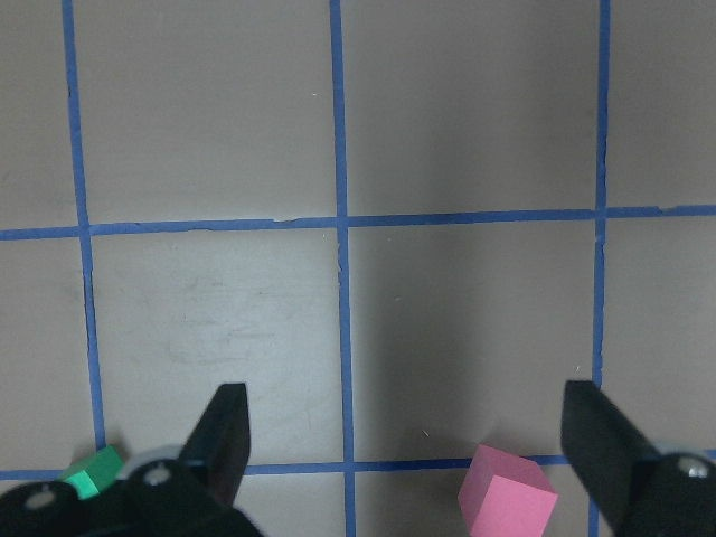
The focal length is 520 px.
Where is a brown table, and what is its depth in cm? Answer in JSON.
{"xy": [213, 111], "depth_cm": 46.8}
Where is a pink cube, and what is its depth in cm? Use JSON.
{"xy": [507, 503], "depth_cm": 44.4}
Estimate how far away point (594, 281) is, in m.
0.488
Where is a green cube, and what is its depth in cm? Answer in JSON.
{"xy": [93, 480], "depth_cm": 45.2}
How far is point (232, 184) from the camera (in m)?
0.475
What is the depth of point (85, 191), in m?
0.474
